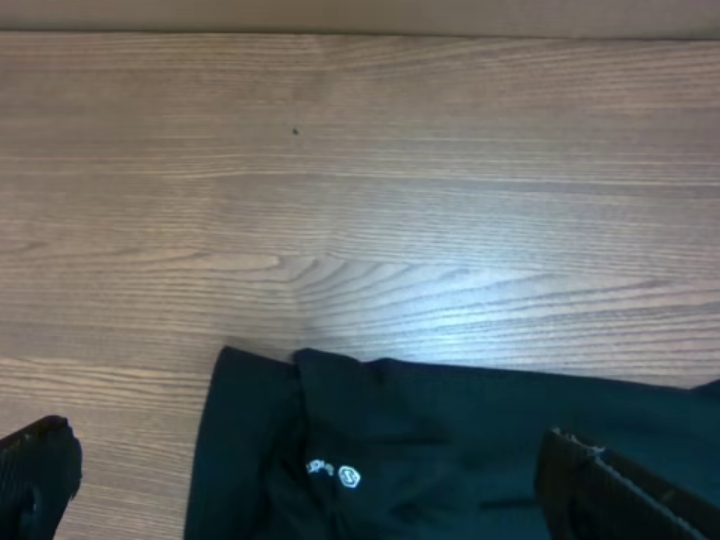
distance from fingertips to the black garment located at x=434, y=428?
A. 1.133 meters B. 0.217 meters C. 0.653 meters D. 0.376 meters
D
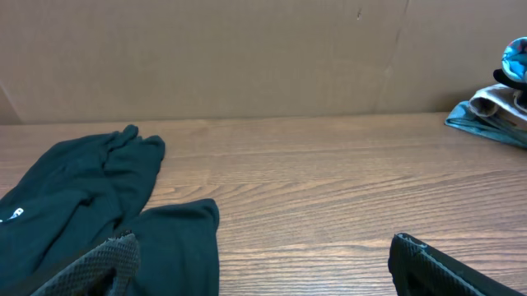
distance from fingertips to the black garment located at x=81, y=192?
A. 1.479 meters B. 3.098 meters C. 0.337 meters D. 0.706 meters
C
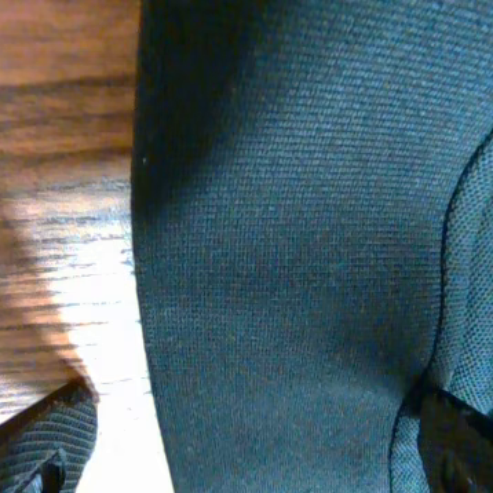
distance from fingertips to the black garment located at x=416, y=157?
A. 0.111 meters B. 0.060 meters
B
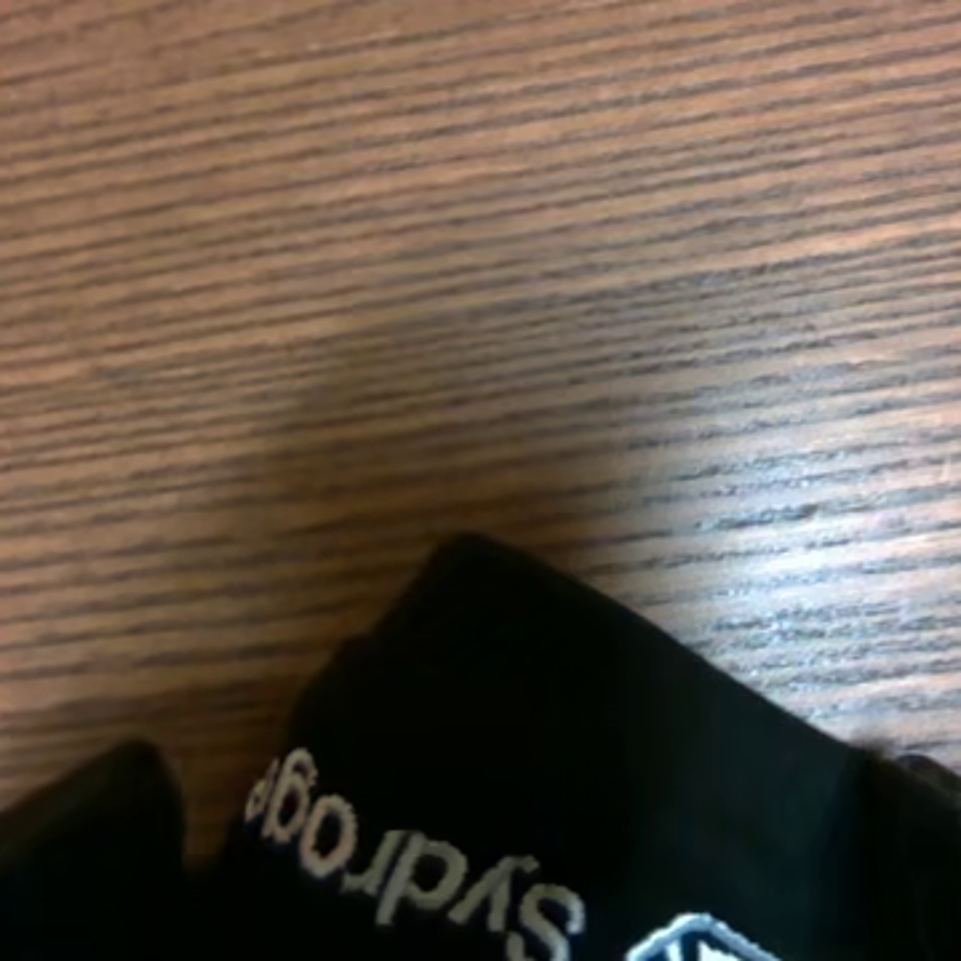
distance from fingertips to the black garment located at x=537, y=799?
0.016 meters
